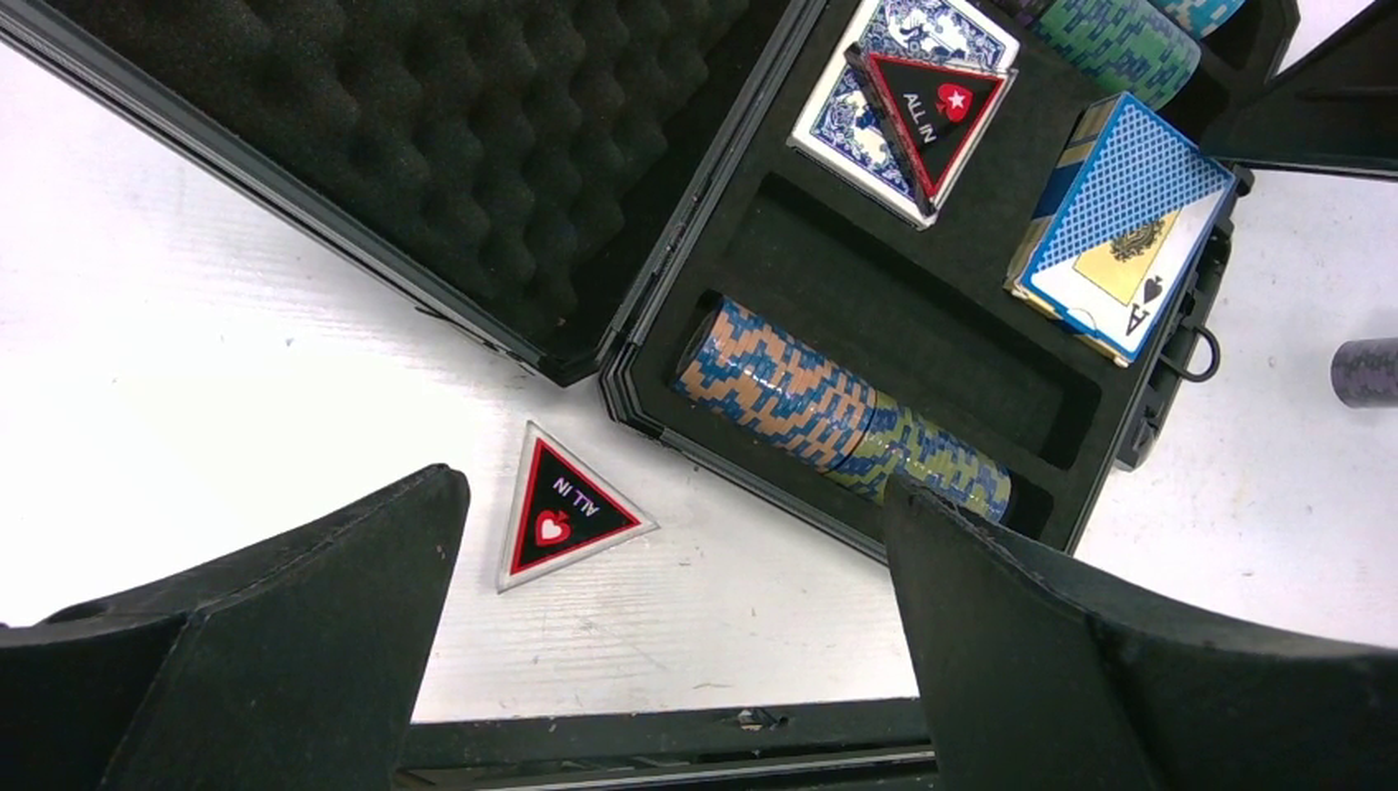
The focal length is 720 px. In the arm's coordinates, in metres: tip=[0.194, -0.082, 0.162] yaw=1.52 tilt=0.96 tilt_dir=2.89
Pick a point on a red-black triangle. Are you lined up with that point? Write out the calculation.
Red-black triangle: at (574, 514)
Spot straight below the gripper: (584, 458)
Gap right in the picture ~ -0.004 m
Gap up in the picture ~ -0.024 m
Picture right, in the arm's axes = (cos(yaw), sin(yaw)) = (cos(1.52), sin(1.52)) = (0.051, 0.999)
Picture up, in the arm's axes = (-sin(yaw), cos(yaw)) = (-0.999, 0.051)
Move = gap right * picture right + gap up * picture up = -0.004 * (0.051, 0.999) + (-0.024) * (-0.999, 0.051) = (0.024, -0.005) m
New position = tip + move = (0.194, -0.082) + (0.024, -0.005) = (0.218, -0.087) m
Distance to move = sqrt(0.024**2 + (-0.005)**2) = 0.025 m
Lined up (within 0.02 m)? 0.025 >= 0.02, so no
